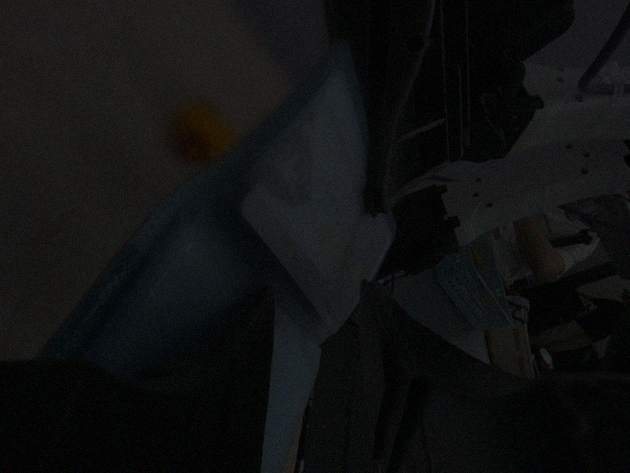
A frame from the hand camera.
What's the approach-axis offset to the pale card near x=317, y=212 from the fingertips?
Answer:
0.9 in
